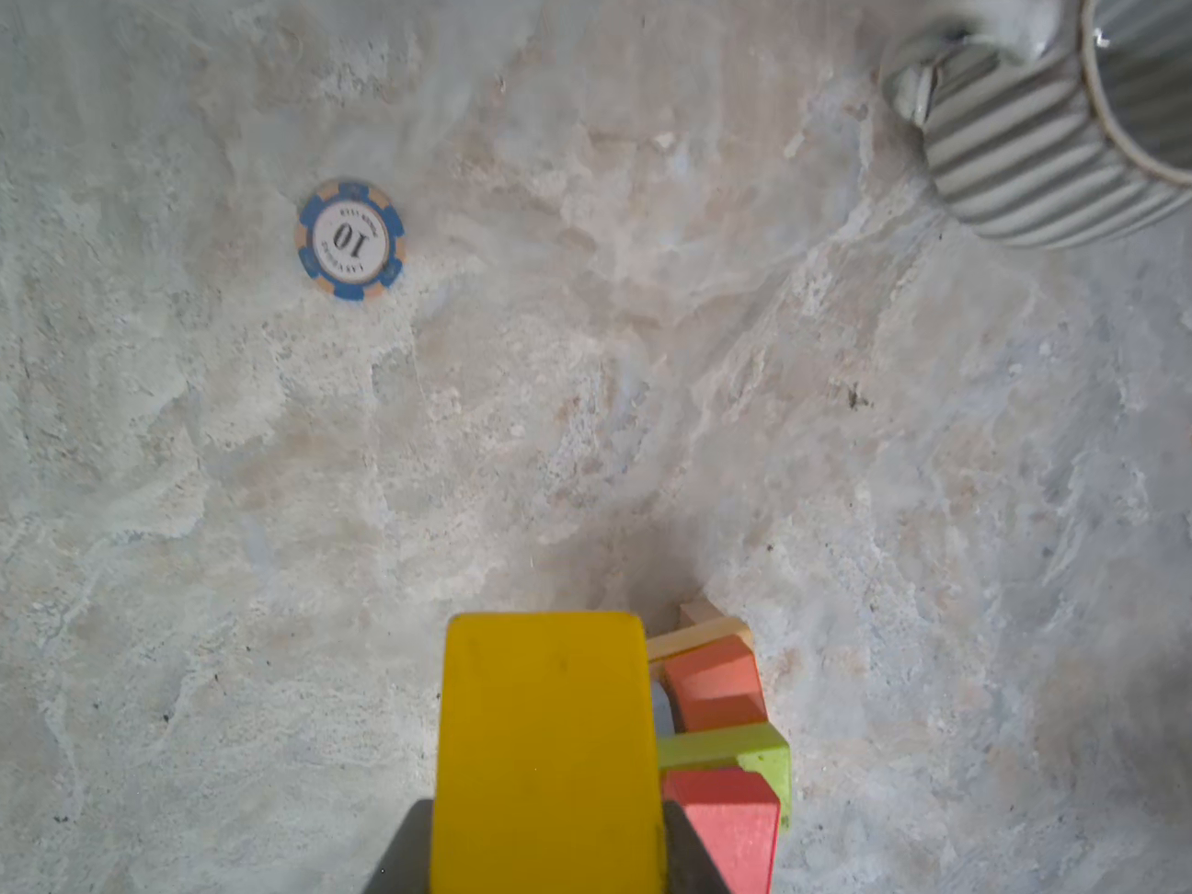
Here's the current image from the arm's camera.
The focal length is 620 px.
How wide must the gripper open to fit around the blue poker chip @ (347,234)?
[a] 4.0 centimetres
[b] 1.0 centimetres
[c] 8.0 centimetres
[d] 2.1 centimetres
a
Could you tell me the width of the red block @ (715,682)?
[a] 6.4 centimetres
[b] 3.1 centimetres
[c] 13.3 centimetres
b
